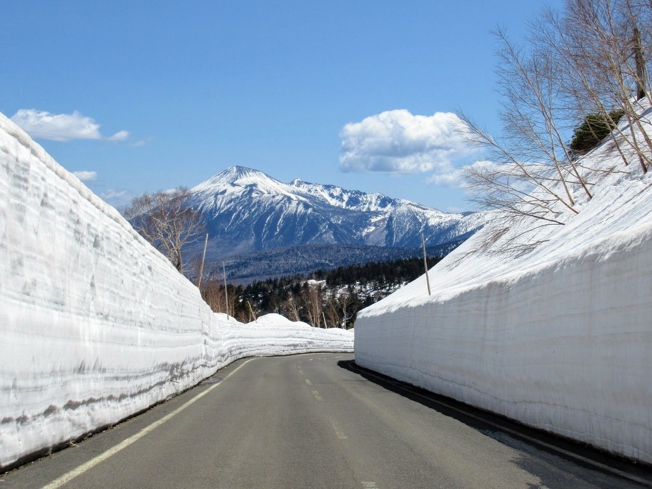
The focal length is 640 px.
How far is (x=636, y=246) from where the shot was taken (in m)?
7.03

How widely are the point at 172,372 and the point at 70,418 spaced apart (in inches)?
272

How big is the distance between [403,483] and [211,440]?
3.18m

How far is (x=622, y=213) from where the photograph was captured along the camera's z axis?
85.6 ft

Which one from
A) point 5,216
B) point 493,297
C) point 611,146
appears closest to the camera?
point 5,216

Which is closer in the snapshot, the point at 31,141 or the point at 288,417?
the point at 31,141

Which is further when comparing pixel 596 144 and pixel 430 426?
pixel 596 144

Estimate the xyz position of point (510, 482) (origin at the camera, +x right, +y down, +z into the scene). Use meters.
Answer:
(1.74, 2.24, 6.08)

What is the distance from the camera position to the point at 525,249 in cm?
3488

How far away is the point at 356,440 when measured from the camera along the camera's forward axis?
8430 mm

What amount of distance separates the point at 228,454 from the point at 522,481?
3177 millimetres

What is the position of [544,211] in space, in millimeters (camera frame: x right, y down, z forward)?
(12247, -1872, 36062)

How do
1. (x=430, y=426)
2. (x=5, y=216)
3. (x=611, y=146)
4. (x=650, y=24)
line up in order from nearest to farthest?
(x=5, y=216)
(x=430, y=426)
(x=650, y=24)
(x=611, y=146)

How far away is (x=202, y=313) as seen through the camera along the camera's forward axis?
72.3 ft

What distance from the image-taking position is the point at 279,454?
24.0 ft

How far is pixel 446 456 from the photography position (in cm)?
734

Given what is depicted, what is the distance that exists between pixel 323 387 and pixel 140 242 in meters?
6.96

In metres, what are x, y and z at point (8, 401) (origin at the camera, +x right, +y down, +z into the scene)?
(-2.97, 1.47, 6.02)

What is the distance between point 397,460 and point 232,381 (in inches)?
494

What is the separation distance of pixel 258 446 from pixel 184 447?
0.88 m

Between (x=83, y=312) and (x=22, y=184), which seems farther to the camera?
(x=83, y=312)

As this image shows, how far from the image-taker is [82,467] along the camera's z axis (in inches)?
252

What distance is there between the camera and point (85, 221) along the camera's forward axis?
881 cm
